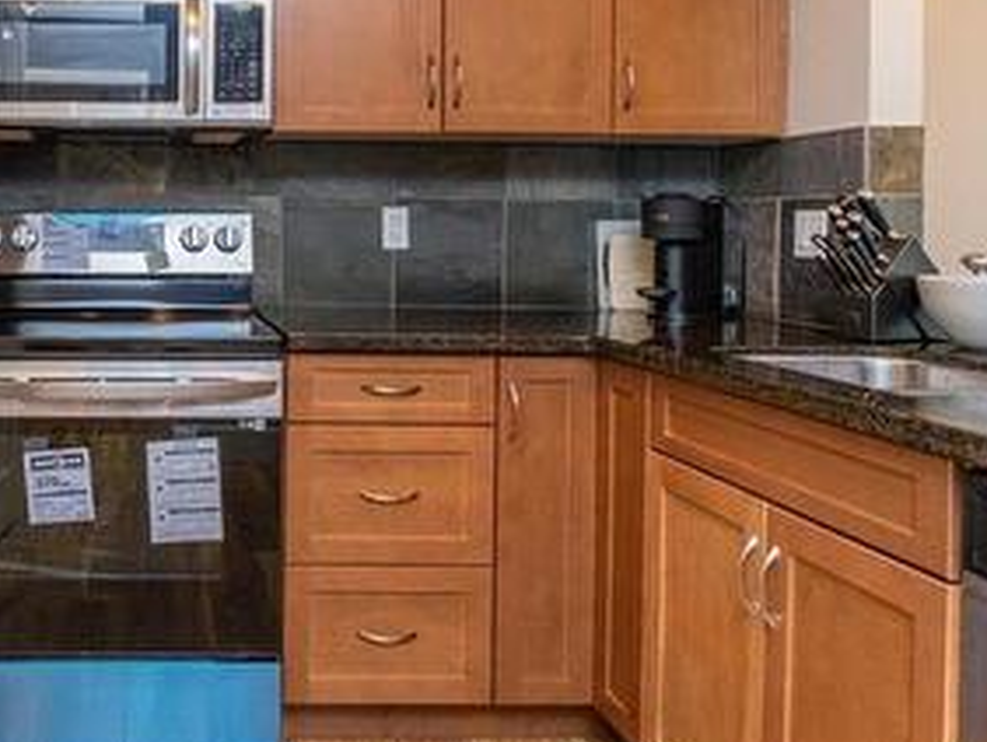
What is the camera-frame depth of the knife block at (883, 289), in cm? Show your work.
Edges: (825, 271), (938, 271)
Physical size parallel to the image plane ≈ 22.6 cm
Apparent size = 938 − 825 = 113 px
Focal length ≈ 1300 px
Distance from the camera = focal length × physical size ÷ apparent size = 1300 × 22.6 ÷ 113 = 260.0 cm
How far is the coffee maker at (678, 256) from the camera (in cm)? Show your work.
Edges: (683, 191), (683, 322)
Physical size parallel to the image plane ≈ 32.4 cm
Apparent size = 322 − 191 = 131 px
Distance from the camera = focal length × physical size ÷ apparent size = 1300 × 32.4 ÷ 131 = 321.5 cm
